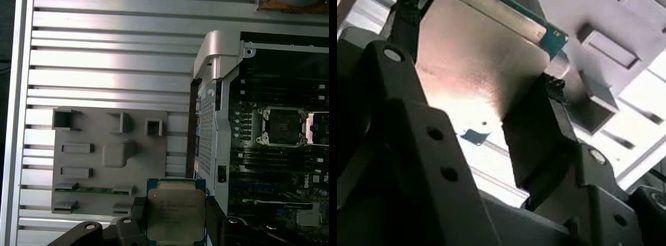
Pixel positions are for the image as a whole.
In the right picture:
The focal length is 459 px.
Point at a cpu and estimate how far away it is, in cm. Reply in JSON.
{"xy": [477, 54], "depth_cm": 14.1}
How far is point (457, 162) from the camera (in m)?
0.081
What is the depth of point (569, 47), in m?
0.415
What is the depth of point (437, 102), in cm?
15.1
